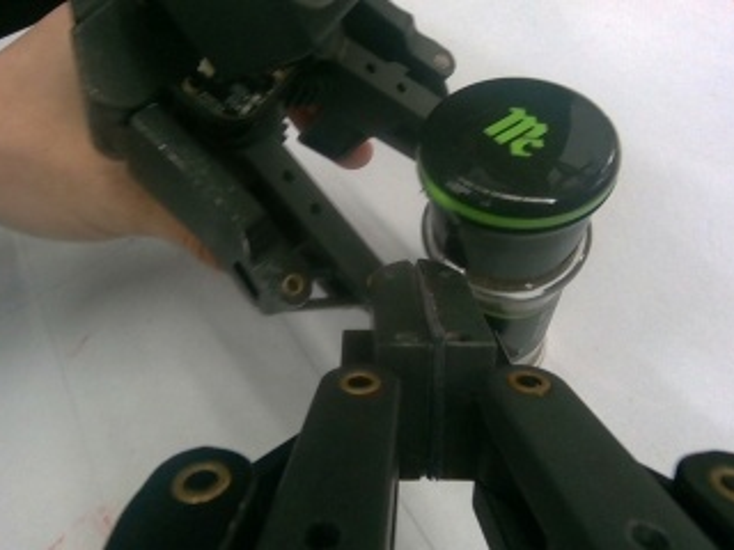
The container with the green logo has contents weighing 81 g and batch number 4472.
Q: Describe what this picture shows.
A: A hand holds a dark mechanical gripper next to a small container with a shiny black and green cap on a white surface, with another gripper's jaws in the foreground.
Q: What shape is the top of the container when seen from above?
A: Round
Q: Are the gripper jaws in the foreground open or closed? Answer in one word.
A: Closed
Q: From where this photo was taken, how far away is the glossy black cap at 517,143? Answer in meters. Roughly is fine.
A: 0.10
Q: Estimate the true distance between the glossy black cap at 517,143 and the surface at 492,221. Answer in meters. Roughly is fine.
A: 0.02
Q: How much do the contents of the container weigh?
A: 81 g
